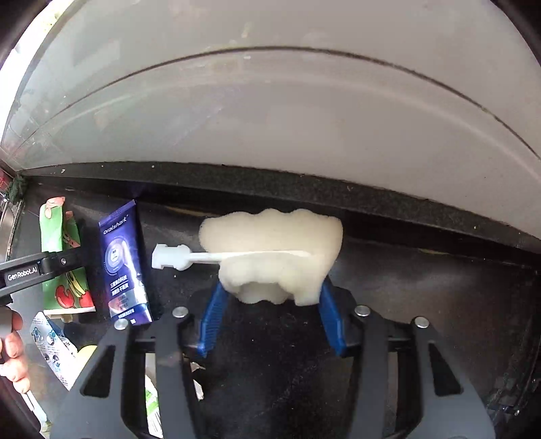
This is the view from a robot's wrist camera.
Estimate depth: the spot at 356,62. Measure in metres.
0.05 metres

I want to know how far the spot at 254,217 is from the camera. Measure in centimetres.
11 centimetres

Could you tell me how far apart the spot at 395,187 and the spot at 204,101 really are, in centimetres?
11 centimetres

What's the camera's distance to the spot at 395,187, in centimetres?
10 centimetres

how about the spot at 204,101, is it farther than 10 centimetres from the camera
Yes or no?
no

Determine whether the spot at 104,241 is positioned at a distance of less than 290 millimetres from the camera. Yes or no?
yes

